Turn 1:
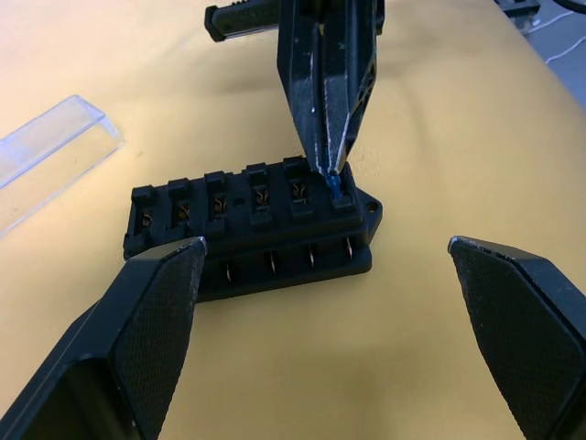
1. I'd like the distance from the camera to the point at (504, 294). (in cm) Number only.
7.6
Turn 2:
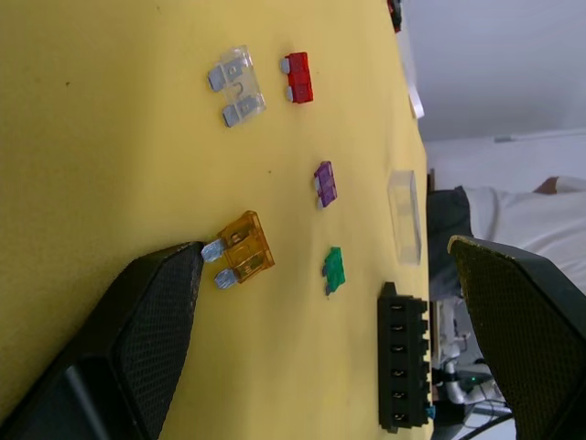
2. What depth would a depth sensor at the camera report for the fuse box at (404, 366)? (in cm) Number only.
26.6
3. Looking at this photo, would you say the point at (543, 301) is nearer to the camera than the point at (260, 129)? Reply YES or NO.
YES
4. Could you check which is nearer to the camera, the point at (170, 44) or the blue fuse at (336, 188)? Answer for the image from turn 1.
blue fuse at (336, 188)
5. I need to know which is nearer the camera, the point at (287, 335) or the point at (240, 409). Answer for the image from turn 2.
point at (240, 409)
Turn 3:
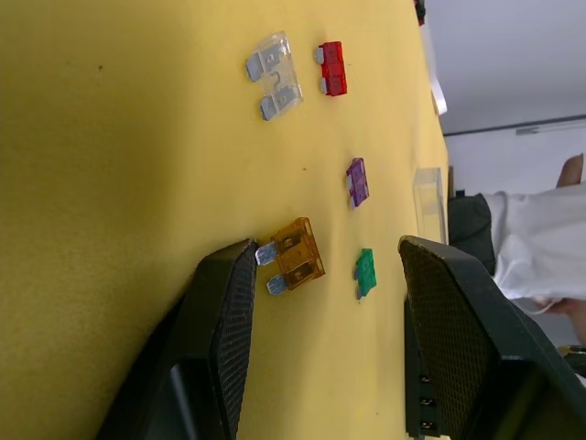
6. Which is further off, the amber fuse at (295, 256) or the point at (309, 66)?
point at (309, 66)
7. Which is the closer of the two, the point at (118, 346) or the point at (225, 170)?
point at (118, 346)
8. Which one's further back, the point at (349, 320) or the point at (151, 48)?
point at (349, 320)
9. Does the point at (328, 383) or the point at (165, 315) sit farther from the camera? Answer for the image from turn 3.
point at (328, 383)
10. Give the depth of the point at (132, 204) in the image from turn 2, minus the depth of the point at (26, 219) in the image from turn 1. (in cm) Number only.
-11.1
